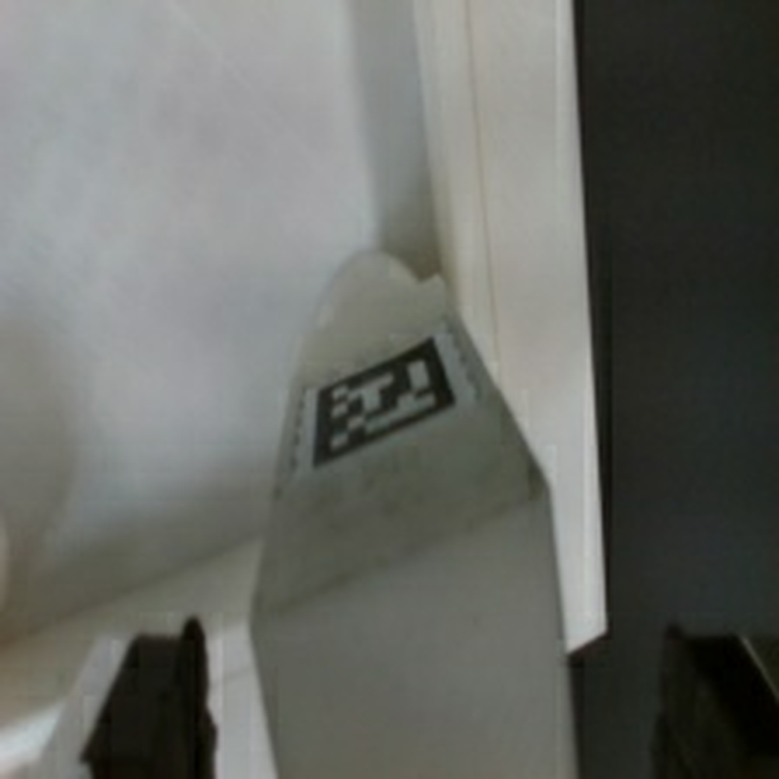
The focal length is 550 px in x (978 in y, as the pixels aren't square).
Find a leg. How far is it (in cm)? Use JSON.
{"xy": [401, 558], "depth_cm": 5.8}
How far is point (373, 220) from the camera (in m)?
0.140
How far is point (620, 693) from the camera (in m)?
0.172
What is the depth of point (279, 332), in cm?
14.2
